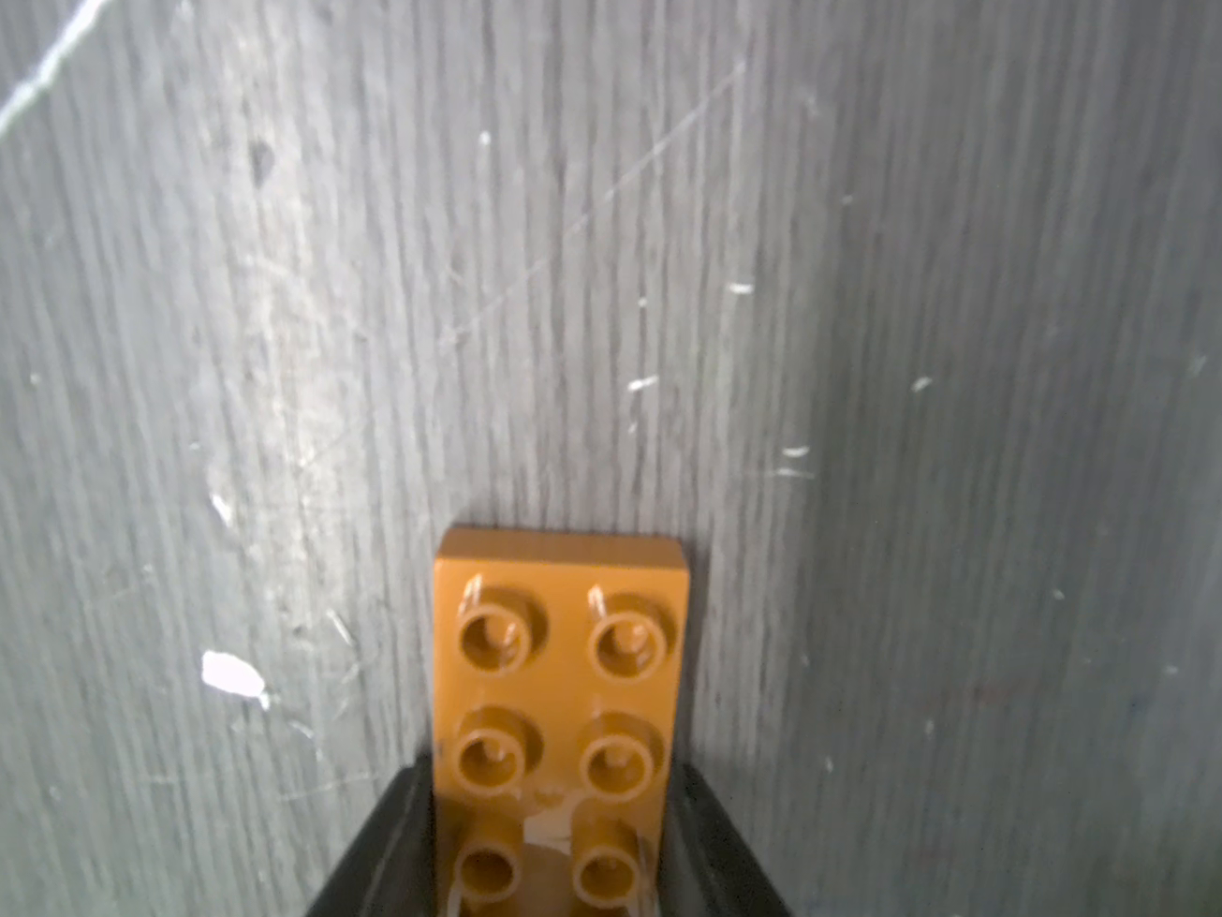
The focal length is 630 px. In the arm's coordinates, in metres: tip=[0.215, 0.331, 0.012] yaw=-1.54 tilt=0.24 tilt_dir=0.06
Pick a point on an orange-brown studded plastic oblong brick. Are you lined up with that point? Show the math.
Orange-brown studded plastic oblong brick: at (559, 648)
Spot straight below the gripper: (572, 793)
Gap right in the picture ≈ -0.001 m
Gap up in the picture ≈ 0.029 m
Picture right, in the arm's axes = (cos(yaw), sin(yaw)) = (cos(-1.54), sin(-1.54)) = (0.031, -1.000)
Picture up, in the arm's axes = (-sin(yaw), cos(yaw)) = (1.000, 0.031)
Move = gap right × picture right + gap up × picture up = -0.001 × (0.031, -1.000) + 0.029 × (1.000, 0.031) = (0.029, 0.002) m
Goal = tip + move = (0.215, 0.331) + (0.029, 0.002) = (0.244, 0.333) m
Length of the move = √(0.029² + 0.002²) = 0.029 m
Lined up (within 0.02 m)? 0.029 ≥ 0.02, so no
